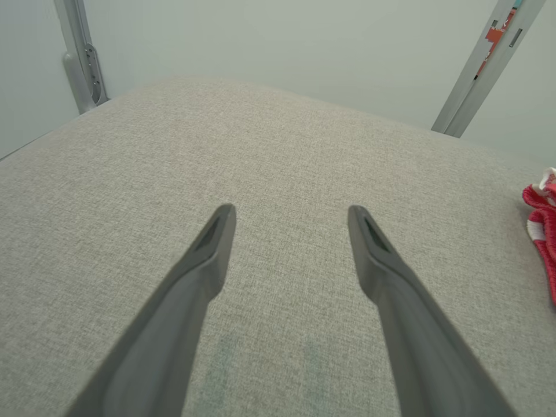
What's the depth of pixel (346, 345) in this frame? Reply in plain English. The range from the camera to pixel (346, 345) is 16.2 cm.
Compare pixel (357, 76) with pixel (315, 196): which one is closer to the camera? Reply in plain English. In the depth comparison of pixel (357, 76) and pixel (315, 196), the closer one is pixel (315, 196).
What's the camera's distance to pixel (243, 326)? Reply in plain English. Pixel (243, 326) lies at roughly 16.3 cm from the camera.
Guess how far pixel (445, 273) is from the lens. Reply in plain English. From the viewpoint of this photo, pixel (445, 273) is 20.1 cm away.
Depth reading at pixel (227, 102)? Reply in plain English. Relative to the camera, pixel (227, 102) sits at a depth of 35.8 cm.
How much distance lies between pixel (227, 102) and pixel (357, 76), point to point? Reply in plain English. A straight line from pixel (227, 102) to pixel (357, 76) would be 43.3 cm long.
Work out how far pixel (243, 326) is from pixel (315, 196). Reply in plain English. As the crow flies, pixel (243, 326) to pixel (315, 196) is 12.1 cm.
